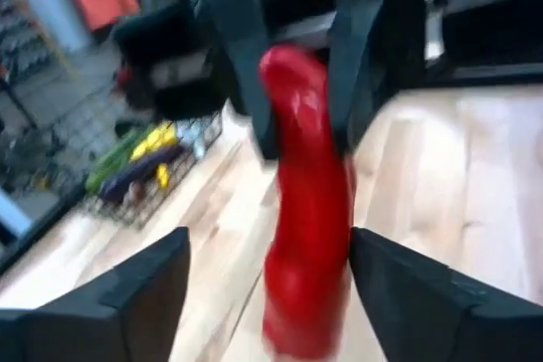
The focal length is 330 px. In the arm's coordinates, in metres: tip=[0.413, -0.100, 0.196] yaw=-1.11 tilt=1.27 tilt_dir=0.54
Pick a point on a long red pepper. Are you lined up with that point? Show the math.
Long red pepper: at (306, 283)
Where the gripper would land if lowered straight down: (271, 240)
Error right in the picture ≈ 0.009 m
Error up in the picture ≈ -0.012 m
Picture right, in the arm's axes = (cos(yaw), sin(yaw)) = (cos(-1.11), sin(-1.11)) = (0.445, -0.896)
Picture up, in the arm's axes = (-sin(yaw), cos(yaw)) = (0.896, 0.445)
Move = error right × picture right + error up × picture up = 0.009 × (0.445, -0.896) + (-0.012) × (0.896, 0.445) = (-0.007, -0.013) m
New position = tip + move = (0.413, -0.100) + (-0.007, -0.013) = (0.406, -0.113) m
Length of the move = √((-0.007)² + (-0.013)²) = 0.015 m
Lined up (within 0.02 m)? 0.015 < 0.02, so yes
